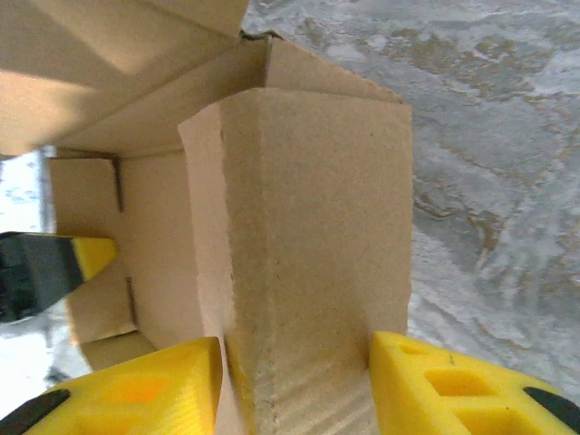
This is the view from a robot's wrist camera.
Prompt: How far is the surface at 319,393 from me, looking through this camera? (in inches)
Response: 3.4 in.

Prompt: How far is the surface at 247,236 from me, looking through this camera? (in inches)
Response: 2.9 in.

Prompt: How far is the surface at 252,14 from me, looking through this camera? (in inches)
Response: 14.7 in.

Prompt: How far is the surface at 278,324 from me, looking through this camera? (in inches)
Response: 3.0 in.

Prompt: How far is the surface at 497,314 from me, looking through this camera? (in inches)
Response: 10.7 in.

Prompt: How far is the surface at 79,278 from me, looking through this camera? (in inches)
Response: 10.8 in.

